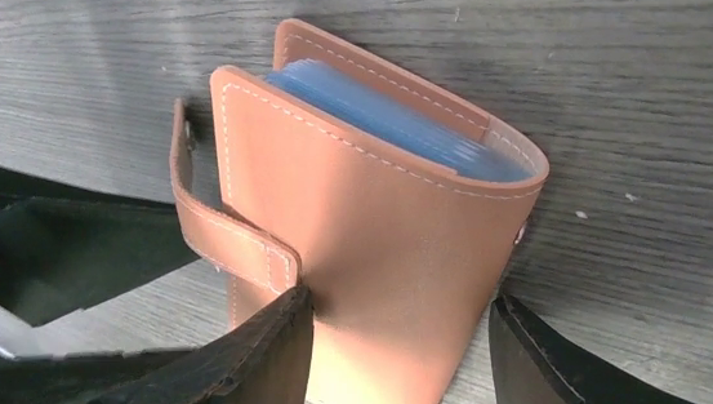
Question: How far off is the spot at pixel x=524, y=291 from whoever took this picture in inches? Reply in plain English.
Answer: The spot at pixel x=524, y=291 sits about 5.5in away.

Question: What's the 3D distance the spot at pixel x=22, y=43 to the spot at pixel x=275, y=358 in inches? Reply in plain English.
Answer: About 7.7in apart.

Question: Tell me the distance from the viewpoint to the spot at pixel x=609, y=229. (Unit: inches) Reply in plain English.
Answer: 4.7in or so.

Question: depth from camera for the spot at pixel x=678, y=129
(Unit: inches) Reply in plain English.
Answer: It's roughly 4.0in from the lens.

Question: Please determine how far apart the spot at pixel x=192, y=35 and the spot at pixel x=609, y=229 are. (Unit: inches) Reply in plain English.
Answer: I'd say 5.1in.

Question: Is the spot at pixel x=275, y=358 or is the spot at pixel x=87, y=48 the farther one from the camera? Reply in plain English.
Answer: The spot at pixel x=87, y=48 is further.

